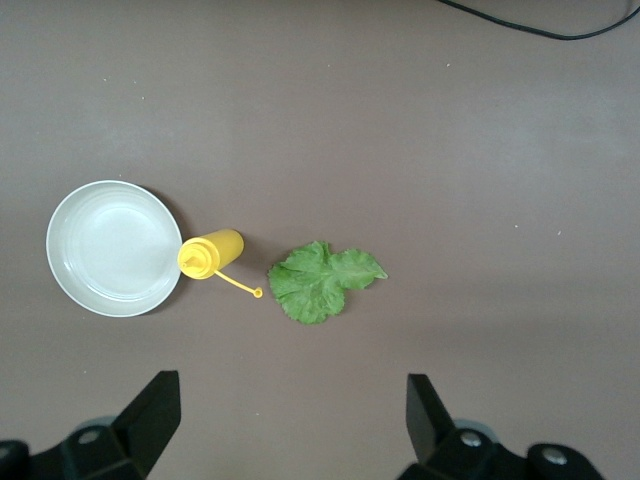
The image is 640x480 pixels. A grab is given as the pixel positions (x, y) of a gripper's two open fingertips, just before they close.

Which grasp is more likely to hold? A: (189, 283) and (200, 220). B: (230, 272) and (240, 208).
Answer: A

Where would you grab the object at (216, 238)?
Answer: [[190, 229], [218, 281]]

